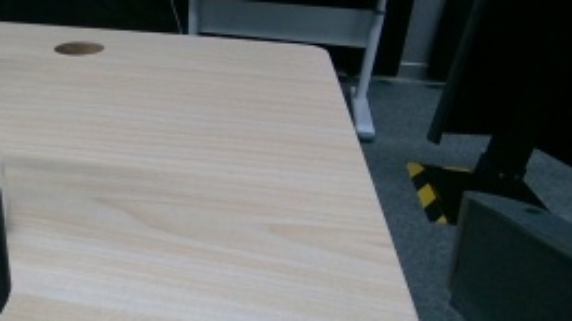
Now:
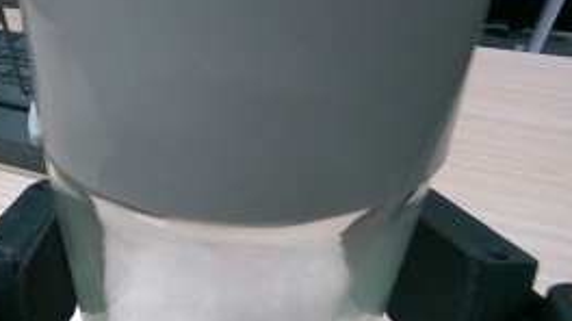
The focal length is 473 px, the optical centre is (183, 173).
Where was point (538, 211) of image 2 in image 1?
[207, 111]
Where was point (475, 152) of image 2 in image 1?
[184, 87]
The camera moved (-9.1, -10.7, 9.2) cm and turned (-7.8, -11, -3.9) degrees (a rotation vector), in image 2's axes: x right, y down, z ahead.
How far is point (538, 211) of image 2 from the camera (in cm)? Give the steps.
Match in image 1: (207, 111)
Lens distortion: small
Without the rotation = (207, 111) rotated by (7.8, 11, 3.9) degrees = (309, 46)
Disparity in x = 309 - 538 = -229 px
Pixels from centre = 309 - 183 = 126 px
Depth = (focal length · move right - pixels from centre · move ahead) / disparity = (473 · (-9.1) - 126 · 9.2) / (-229) = (-4304.3 - 1159.2) / (-229) = -5463.5 / (-229) = 23.9 cm
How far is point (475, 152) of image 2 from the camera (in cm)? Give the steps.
Match in image 1: (184, 87)
Lens distortion: small
Without the rotation = (184, 87) rotated by (7.8, 11, 3.9) degrees = (286, 19)
Disparity in x = 286 - 475 = -189 px
Pixels from centre = 286 - 183 = 103 px
Depth = (focal length · move right - pixels from centre · move ahead) / disparity = (473 · (-9.1) - 103 · 9.2) / (-189) = (-4304.3 - 947.6) / (-189) = -5251.9 / (-189) = 27.8 cm
